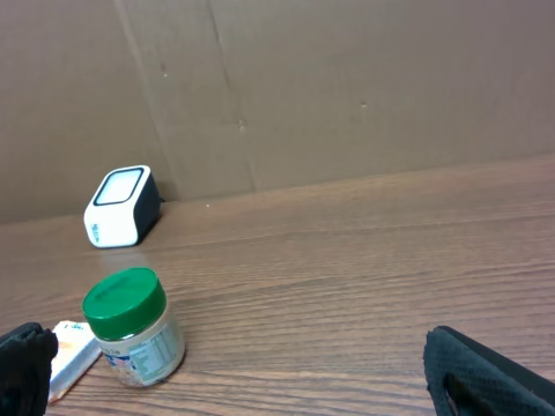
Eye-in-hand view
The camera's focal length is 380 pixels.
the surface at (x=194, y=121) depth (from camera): 24.4 inches
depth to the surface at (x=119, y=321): 11.1 inches
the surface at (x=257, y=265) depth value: 17.9 inches
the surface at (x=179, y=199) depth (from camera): 27.3 inches
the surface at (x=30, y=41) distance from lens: 23.3 inches
